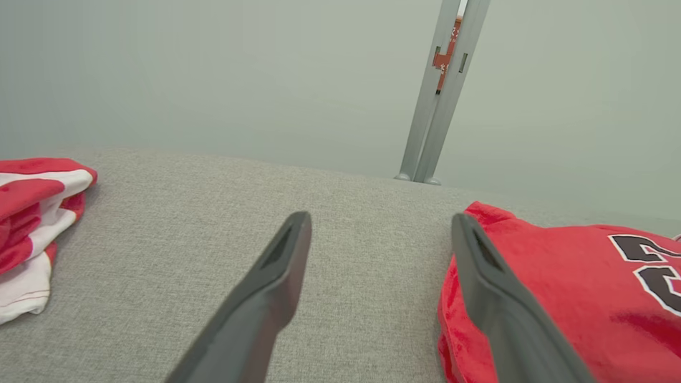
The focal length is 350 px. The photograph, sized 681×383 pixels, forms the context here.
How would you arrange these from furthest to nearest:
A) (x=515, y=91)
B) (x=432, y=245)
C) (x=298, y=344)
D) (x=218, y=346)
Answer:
(x=515, y=91), (x=432, y=245), (x=298, y=344), (x=218, y=346)

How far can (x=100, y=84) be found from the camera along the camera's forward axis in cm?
66.3

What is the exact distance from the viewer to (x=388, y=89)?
2.184 feet

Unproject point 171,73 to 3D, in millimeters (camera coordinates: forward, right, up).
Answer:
(654, -302, 212)

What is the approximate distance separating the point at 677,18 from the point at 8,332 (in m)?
0.985

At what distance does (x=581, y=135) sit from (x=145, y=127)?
0.889 meters

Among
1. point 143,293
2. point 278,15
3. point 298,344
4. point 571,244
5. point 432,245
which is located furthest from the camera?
point 278,15

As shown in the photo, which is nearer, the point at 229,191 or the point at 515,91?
the point at 229,191

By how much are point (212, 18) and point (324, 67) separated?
7.91 inches

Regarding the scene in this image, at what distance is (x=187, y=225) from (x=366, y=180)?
21.0 cm

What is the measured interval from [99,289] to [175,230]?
7.0cm

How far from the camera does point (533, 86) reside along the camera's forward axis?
0.659 m

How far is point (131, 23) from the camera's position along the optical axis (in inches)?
24.14

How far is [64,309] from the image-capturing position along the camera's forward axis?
21.3 centimetres

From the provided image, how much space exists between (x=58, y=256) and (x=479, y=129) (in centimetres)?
68.3

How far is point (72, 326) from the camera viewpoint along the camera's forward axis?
204 mm

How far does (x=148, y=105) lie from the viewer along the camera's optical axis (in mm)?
683

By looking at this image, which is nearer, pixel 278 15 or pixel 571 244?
pixel 571 244

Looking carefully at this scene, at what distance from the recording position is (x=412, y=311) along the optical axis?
24.1cm

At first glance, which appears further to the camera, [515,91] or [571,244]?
[515,91]

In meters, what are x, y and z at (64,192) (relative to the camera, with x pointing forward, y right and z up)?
(0.279, -0.212, -0.001)

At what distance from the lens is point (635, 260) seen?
23.1cm

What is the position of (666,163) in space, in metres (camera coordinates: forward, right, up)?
(0.739, 0.750, 0.066)
